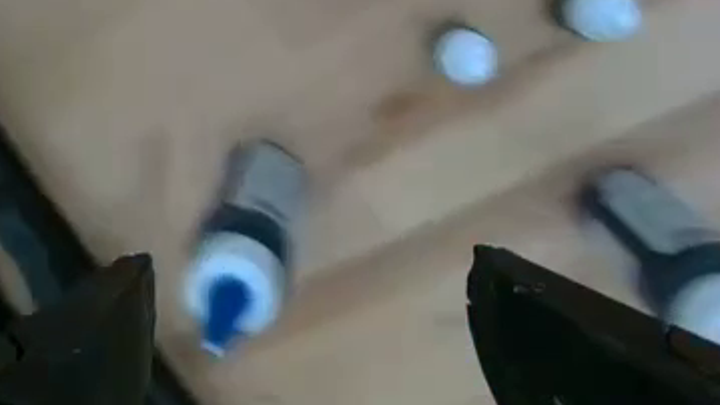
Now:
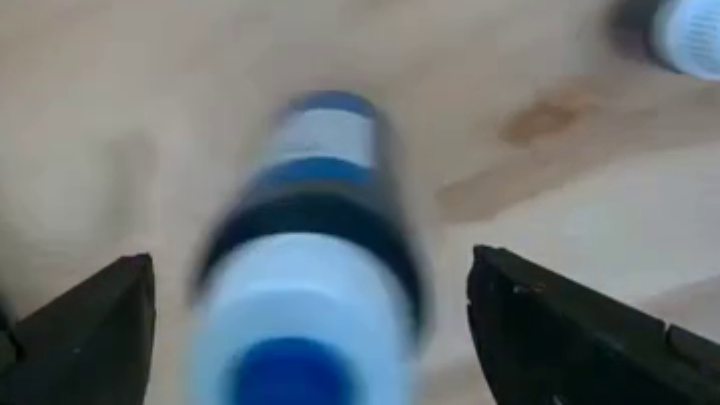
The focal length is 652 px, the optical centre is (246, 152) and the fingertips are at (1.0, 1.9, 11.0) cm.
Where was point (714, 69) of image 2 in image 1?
[464, 78]
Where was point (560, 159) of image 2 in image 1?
[403, 130]
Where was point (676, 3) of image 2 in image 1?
[440, 43]
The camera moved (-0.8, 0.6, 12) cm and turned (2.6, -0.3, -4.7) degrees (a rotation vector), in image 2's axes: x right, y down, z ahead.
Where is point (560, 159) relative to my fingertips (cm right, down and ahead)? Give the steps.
Match in image 1: (403, 130)
Lens distortion: small
Corrected for the turn = (403, 130) rotated by (-2.6, 0.3, 4.7) degrees = (407, 173)
Parallax in x = 407 - 560 = -153 px
Pixels from centre = 407 - 246 = 161 px
Depth = (focal length · move right - pixels from centre · move ahead) / parallax = (652 · (-0.8) - 161 · 12) / (-153) = (-521.6 - 1932) / (-153) = -2453.6 / (-153) = 16.0 cm
Right of the camera = (x - centre x) · depth / focal length = (560 - 246) · 16.0 / 652 = 7.7 cm
Down from the camera = (y - centre y) · depth / focal length = (159 - 152) · 16.0 / 652 = 0.2 cm
Offset = (right, down, depth) - fingertips = (7.7, 0.2, 16.0) - (1.0, 1.9, 11.0) = (6.7, -1.7, 5.0) cm
Between the fingers? no
